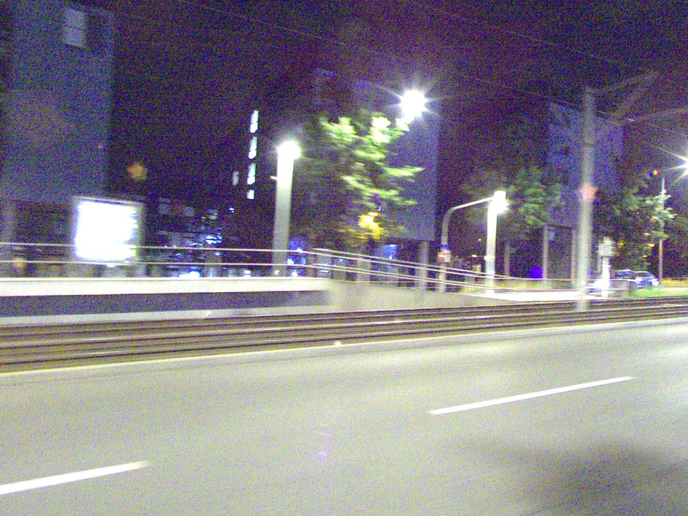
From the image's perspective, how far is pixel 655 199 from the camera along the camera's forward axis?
43398mm

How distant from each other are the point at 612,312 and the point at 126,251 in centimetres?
1410

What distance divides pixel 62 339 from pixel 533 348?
787 cm

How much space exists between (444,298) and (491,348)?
10.4 meters

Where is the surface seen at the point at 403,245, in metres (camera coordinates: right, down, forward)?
(8.20, -1.65, 65.99)

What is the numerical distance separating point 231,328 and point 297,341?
165 cm

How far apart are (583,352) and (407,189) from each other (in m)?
41.4

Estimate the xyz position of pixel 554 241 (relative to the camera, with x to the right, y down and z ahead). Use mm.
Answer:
(26108, -1959, 58458)

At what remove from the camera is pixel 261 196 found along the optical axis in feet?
188

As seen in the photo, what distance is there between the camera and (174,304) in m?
13.8

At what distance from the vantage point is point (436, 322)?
11.8 m

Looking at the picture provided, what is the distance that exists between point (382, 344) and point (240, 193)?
5098 cm

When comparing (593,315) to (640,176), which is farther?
(640,176)

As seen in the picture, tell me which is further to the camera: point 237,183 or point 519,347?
point 237,183

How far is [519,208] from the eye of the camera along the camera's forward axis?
35.7m

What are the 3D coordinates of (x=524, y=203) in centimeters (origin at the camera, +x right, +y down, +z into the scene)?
(1383, -398, 3622)

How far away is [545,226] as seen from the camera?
57.4 m

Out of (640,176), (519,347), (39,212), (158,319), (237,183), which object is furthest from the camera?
(237,183)

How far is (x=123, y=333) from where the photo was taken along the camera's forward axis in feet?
32.4

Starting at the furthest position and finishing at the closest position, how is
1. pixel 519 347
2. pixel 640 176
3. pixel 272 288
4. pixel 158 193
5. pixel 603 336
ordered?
pixel 158 193 → pixel 640 176 → pixel 272 288 → pixel 603 336 → pixel 519 347

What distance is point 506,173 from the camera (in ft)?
128

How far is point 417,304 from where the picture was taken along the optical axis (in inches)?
630

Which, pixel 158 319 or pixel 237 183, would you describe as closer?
pixel 158 319
